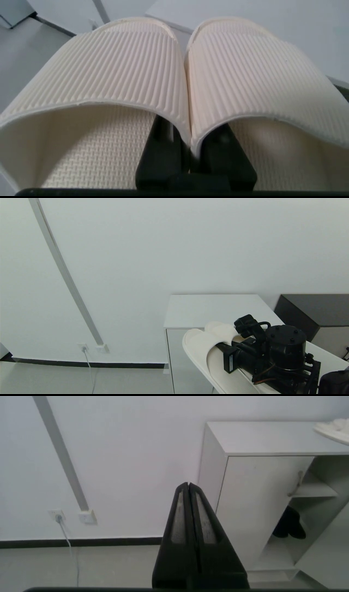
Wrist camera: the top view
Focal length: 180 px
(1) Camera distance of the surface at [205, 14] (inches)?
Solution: Roughly 14.3 in from the viewpoint.
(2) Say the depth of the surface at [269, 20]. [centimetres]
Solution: 33.0 cm.
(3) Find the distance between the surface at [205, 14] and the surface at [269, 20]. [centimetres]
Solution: Estimated: 12.3 cm.
